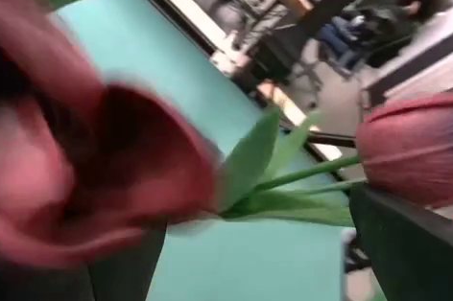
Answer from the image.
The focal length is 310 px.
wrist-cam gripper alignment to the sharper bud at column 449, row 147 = Right by 5.3 cm, then up by 2.4 cm.
